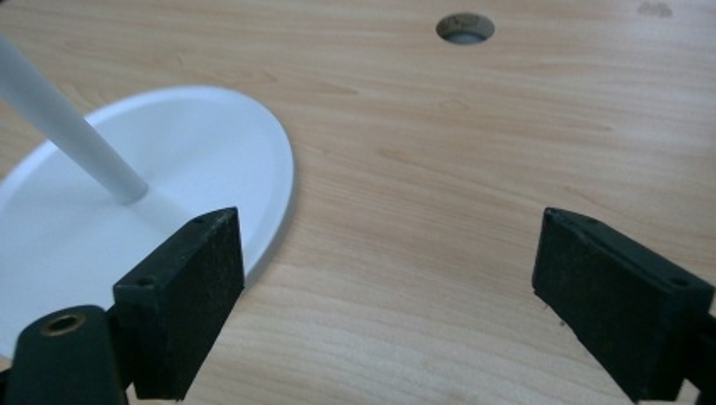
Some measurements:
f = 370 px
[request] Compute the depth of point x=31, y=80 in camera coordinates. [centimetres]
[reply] 16.1
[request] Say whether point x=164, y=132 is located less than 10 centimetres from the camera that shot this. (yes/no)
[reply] No.
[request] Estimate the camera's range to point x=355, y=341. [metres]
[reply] 0.180
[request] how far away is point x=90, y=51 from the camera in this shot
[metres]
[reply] 0.362
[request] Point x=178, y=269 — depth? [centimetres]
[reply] 6.9
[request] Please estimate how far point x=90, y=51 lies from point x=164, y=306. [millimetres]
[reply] 413
